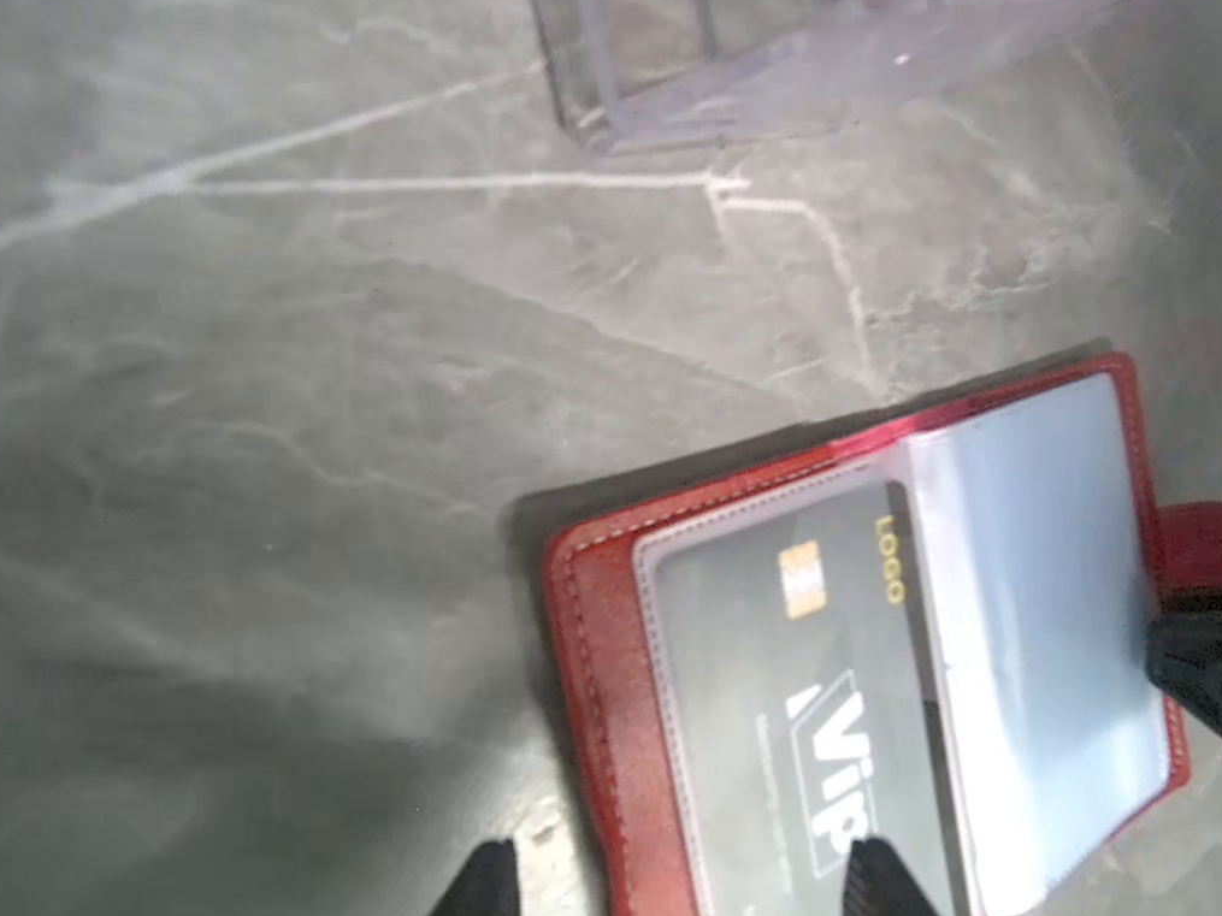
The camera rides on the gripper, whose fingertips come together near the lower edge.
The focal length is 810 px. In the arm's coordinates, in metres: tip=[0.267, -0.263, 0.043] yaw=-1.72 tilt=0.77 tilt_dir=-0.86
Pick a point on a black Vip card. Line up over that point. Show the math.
Black Vip card: pixel (786, 607)
Spot straight below the gripper: (567, 795)
Offset right in the picture ≈ 0.038 m
Offset up in the picture ≈ 0.024 m
Picture right, in the arm's axes = (cos(yaw), sin(yaw)) = (cos(-1.72), sin(-1.72)) = (-0.149, -0.989)
Picture up, in the arm's axes = (-sin(yaw), cos(yaw)) = (0.989, -0.149)
Move = offset right × picture right + offset up × picture up = 0.038 × (-0.149, -0.989) + 0.024 × (0.989, -0.149) = (0.018, -0.041) m
Goal = tip + move = (0.267, -0.263) + (0.018, -0.041) = (0.285, -0.304) m
Distance to move = √(0.018² + (-0.041)²) = 0.045 m
Already lined up (within 0.02 m)? 0.045 ≥ 0.02, so no
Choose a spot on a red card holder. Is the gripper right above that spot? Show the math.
Red card holder: pixel (650, 892)
Spot straight below the gripper: (567, 795)
Offset right in the picture ≈ 0.012 m
Offset up in the picture ≈ -0.015 m
Picture right, in the arm's axes = (cos(yaw), sin(yaw)) = (cos(-1.72), sin(-1.72)) = (-0.149, -0.989)
Picture up, in the arm's axes = (-sin(yaw), cos(yaw)) = (0.989, -0.149)
Move = offset right × picture right + offset up × picture up = 0.012 × (-0.149, -0.989) + (-0.015) × (0.989, -0.149) = (-0.017, -0.010) m
Goal = tip + move = (0.267, -0.263) + (-0.017, -0.010) = (0.250, -0.273) m
Distance to move = √((-0.017)² + (-0.010)²) = 0.01972 m
Lined up (within 0.02 m)? 0.01972 < 0.02, so yes
